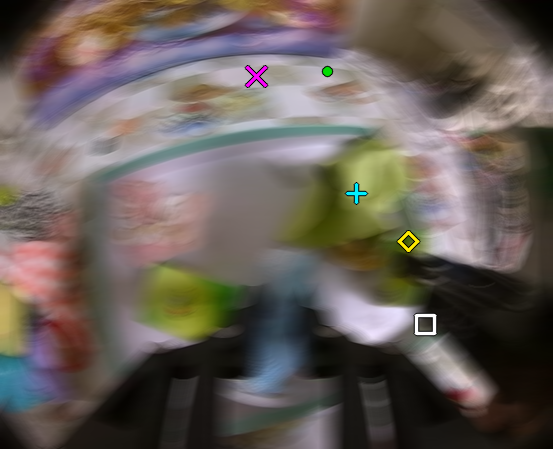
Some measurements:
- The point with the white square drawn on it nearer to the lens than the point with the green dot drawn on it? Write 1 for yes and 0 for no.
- 1
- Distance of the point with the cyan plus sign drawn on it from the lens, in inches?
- Close to 6.7 inches.
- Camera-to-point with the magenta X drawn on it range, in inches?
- The depth is 9.1 inches.
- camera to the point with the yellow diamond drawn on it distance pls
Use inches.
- 6.2 inches.
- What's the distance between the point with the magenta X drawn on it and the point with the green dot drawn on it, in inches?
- They're about 4.9 inches apart.
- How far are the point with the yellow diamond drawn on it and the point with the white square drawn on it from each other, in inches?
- Estimated: 4.3 inches.
